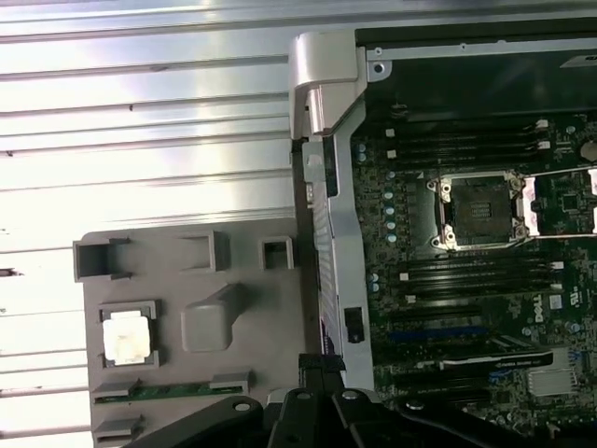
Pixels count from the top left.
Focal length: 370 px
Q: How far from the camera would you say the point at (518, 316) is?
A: 14.1 inches
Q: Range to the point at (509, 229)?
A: 14.1 inches
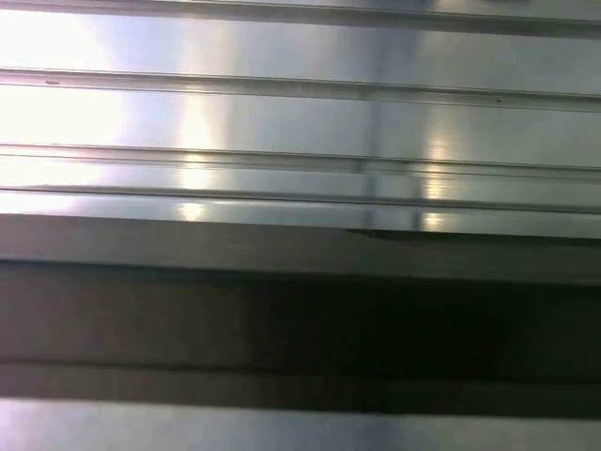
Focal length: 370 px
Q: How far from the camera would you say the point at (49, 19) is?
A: 7.5 inches
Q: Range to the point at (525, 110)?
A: 7.9 inches
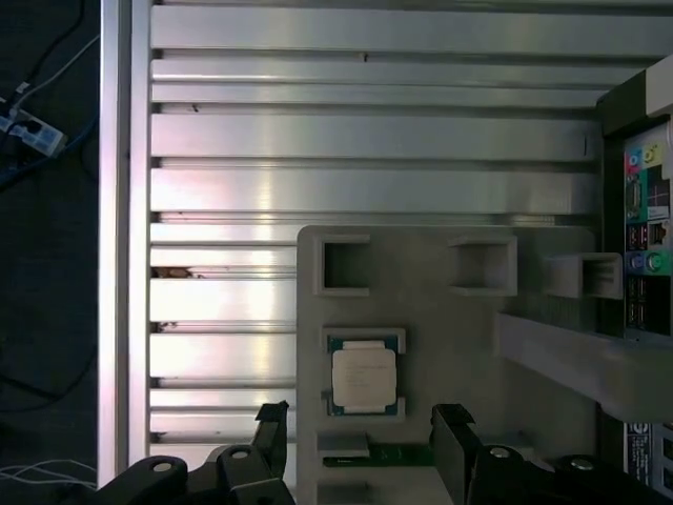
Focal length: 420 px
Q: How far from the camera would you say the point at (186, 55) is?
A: 11.8 inches
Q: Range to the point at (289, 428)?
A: 11.6 inches
